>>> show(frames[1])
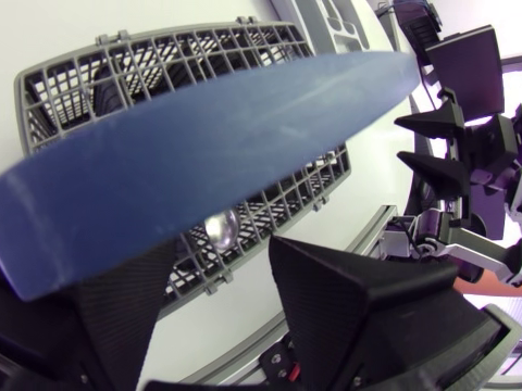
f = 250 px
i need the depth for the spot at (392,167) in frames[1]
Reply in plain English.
The spot at (392,167) in frames[1] sits about 0.586 m away.
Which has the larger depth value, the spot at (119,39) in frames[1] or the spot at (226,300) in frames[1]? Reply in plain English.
Looks like the spot at (226,300) in frames[1].
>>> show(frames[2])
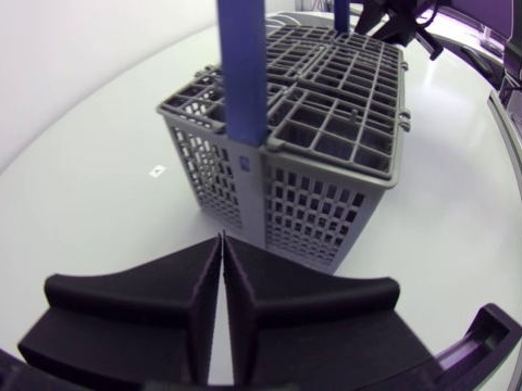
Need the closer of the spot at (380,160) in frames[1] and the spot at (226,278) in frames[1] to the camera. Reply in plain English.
The closer one is the spot at (226,278) in frames[1].
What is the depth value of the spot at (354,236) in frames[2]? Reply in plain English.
Estimated at 0.140 m.
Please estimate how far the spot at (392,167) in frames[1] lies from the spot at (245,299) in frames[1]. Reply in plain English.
About 0.507 m apart.
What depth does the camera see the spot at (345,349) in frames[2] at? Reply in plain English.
The depth is 0.036 m.
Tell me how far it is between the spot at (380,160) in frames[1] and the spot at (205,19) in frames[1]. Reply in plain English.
Looks like 0.479 m.
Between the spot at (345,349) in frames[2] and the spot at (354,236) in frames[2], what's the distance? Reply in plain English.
Somewhere around 0.112 m.
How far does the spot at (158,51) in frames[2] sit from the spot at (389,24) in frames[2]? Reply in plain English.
0.631 m
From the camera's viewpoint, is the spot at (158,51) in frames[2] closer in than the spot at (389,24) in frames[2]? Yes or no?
No
